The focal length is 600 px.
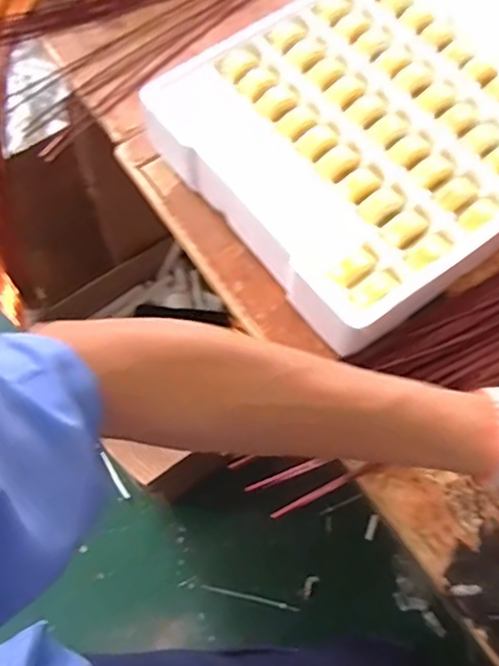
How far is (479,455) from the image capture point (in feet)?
0.99

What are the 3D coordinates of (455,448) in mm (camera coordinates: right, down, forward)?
(106, 61, 306)

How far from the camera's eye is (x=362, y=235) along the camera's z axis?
486 millimetres

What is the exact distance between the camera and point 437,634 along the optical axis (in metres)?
1.06

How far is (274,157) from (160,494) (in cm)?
85.8

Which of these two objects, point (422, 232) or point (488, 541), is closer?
point (488, 541)

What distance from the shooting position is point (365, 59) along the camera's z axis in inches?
22.14

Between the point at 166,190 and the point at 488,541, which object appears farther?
the point at 166,190

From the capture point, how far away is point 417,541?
0.44 meters

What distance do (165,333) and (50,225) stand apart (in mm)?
809

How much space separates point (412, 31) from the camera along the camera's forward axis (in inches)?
22.73

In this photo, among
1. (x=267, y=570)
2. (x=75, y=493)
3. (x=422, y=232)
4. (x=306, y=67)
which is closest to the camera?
(x=75, y=493)

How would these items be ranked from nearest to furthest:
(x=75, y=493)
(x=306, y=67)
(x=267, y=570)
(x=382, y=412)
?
(x=75, y=493), (x=382, y=412), (x=306, y=67), (x=267, y=570)

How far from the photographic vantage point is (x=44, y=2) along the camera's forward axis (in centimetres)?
67.4

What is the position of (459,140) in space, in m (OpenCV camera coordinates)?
(0.177, -0.159, 0.526)

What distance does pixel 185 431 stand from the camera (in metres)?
0.34

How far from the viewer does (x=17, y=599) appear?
27.5 centimetres

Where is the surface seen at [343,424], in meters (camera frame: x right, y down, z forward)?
(0.051, 0.052, 0.322)

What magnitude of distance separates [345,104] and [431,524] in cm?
35.9

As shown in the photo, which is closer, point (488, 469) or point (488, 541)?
point (488, 469)

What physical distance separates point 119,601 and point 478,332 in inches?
35.16

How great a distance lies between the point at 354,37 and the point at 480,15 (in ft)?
0.39

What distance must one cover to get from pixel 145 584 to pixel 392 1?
39.69 inches
